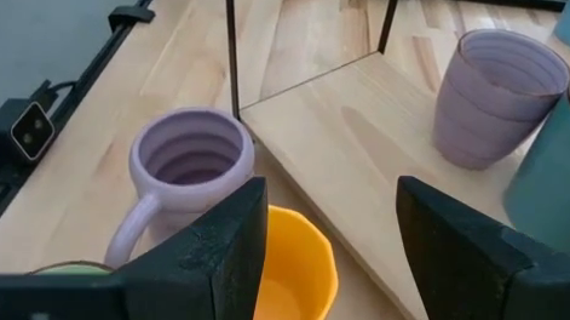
Compute the depth of the ribbed purple mug located at [484, 121] in camera coordinates. (in centimetres)
Answer:
30.6cm
Tell me the actual length of the ribbed purple mug located at [484, 121]. (in centimetres)
Answer:
12.1cm
